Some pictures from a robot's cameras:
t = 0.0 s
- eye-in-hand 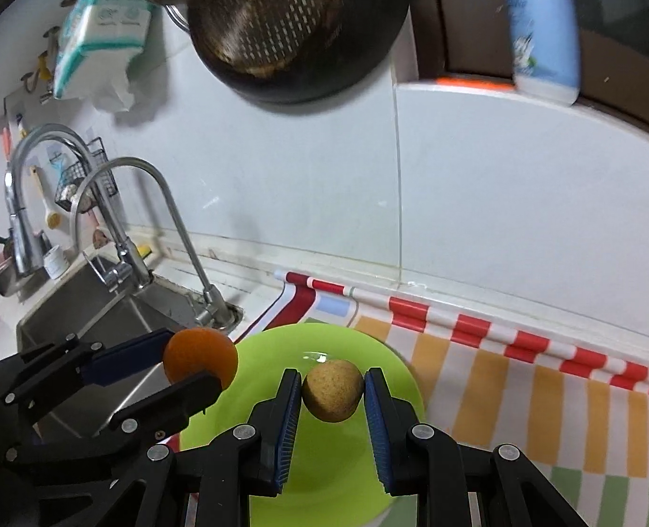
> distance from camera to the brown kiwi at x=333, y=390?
~10.6 cm.
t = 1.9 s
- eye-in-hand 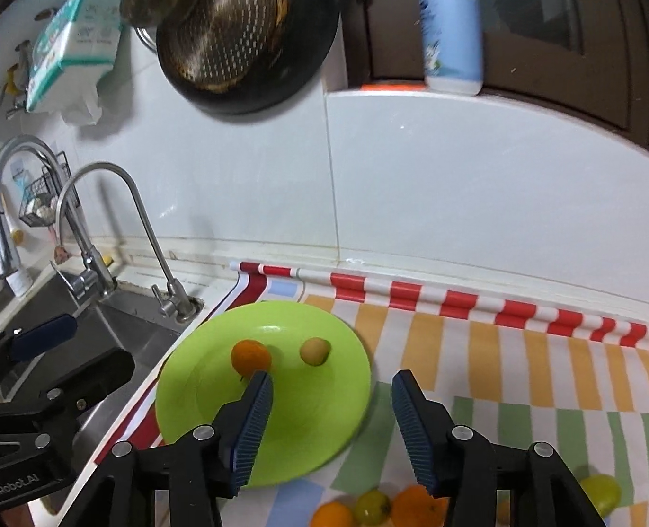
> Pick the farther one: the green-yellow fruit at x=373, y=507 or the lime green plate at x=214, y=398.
The lime green plate.
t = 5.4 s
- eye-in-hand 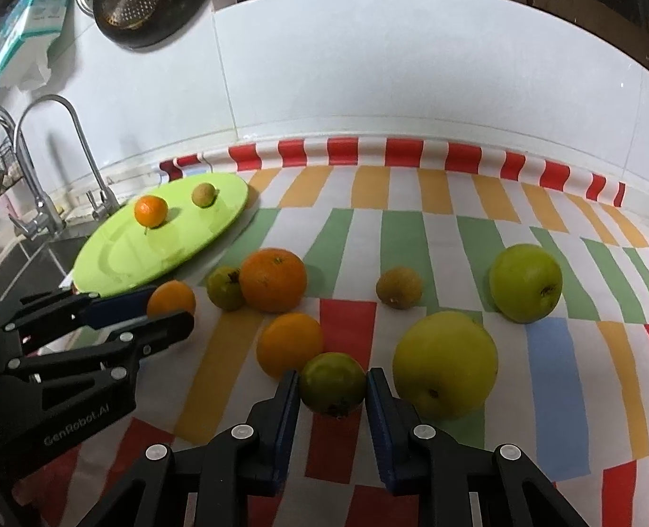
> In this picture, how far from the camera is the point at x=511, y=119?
~28.0 cm.
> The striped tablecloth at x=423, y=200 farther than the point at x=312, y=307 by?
~9.0 cm.
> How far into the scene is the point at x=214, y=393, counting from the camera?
~14.3 cm.
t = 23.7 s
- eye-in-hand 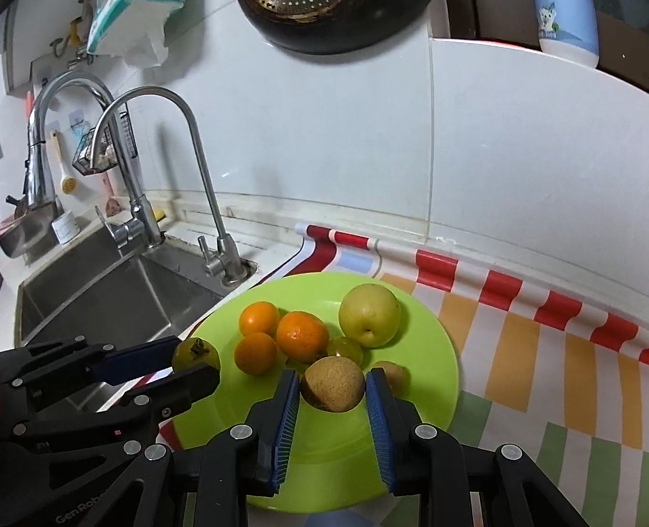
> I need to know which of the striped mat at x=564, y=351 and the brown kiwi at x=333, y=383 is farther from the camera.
The striped mat.
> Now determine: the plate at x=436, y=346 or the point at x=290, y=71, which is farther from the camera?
The point at x=290, y=71.
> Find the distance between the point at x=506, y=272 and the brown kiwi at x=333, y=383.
~21.2 cm.
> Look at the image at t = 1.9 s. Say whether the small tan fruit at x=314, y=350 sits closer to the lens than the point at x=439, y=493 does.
No.
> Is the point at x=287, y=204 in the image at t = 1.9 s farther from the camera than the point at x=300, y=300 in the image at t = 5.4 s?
Yes.
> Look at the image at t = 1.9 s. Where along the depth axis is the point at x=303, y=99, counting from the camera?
~27.1 cm.
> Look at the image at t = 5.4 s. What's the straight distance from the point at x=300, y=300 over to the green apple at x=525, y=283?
~13.7 cm.
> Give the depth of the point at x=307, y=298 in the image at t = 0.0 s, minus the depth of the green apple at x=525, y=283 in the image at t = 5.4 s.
24.0 cm.
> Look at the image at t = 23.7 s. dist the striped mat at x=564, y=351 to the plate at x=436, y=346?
~13.7 cm.
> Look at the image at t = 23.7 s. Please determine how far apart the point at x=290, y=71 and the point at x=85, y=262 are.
~64.7 cm.
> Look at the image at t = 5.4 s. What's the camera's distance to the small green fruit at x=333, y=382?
~10.5 cm.
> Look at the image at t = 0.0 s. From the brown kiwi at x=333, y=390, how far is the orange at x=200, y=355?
~6.9 cm.
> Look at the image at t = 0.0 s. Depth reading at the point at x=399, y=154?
~23.6 cm.
